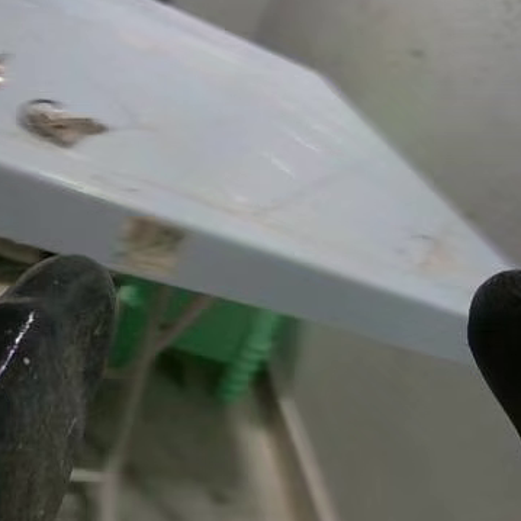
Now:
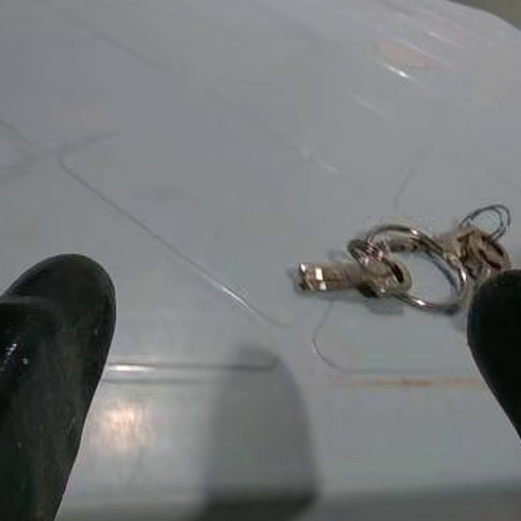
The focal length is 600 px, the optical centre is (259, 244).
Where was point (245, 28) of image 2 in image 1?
out of view
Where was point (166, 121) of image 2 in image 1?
out of view
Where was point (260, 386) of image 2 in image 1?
out of view
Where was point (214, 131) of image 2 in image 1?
out of view
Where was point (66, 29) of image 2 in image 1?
out of view
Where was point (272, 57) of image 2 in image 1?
[8, 2]
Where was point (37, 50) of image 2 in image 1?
out of view
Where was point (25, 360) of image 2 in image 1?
on the gripper
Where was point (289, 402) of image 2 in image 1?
out of view
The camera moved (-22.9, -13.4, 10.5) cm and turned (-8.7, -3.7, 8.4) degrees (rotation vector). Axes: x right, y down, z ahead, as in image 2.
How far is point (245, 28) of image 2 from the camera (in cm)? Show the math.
In image 1: out of view, so can't triangulate
Estimated depth ≈ 42.9 cm
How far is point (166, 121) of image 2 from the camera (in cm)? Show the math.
In image 1: out of view, so can't triangulate
Estimated depth ≈ 26.0 cm
